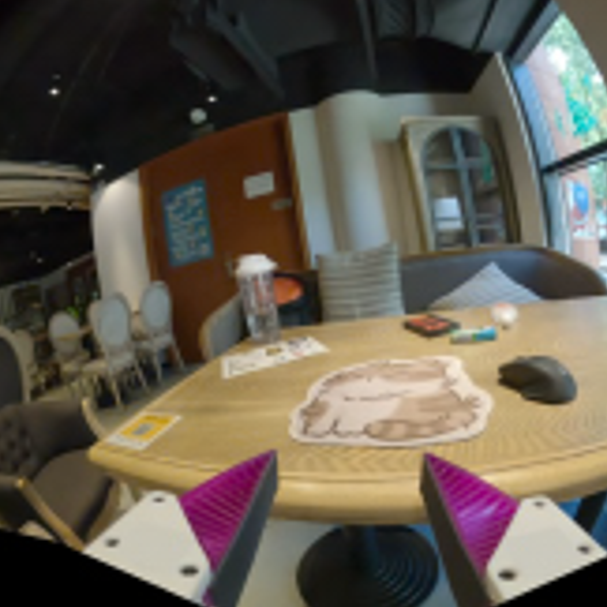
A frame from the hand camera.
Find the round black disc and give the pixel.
column 369, row 575

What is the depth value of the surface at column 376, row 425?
0.34 m

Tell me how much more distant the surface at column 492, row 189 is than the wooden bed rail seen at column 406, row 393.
No wooden bed rail in this image

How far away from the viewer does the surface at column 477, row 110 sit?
2.40 m

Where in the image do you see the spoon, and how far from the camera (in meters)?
Not in this picture

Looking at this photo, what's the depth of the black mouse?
0.30 m

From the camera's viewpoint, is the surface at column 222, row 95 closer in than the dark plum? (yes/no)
Not visible

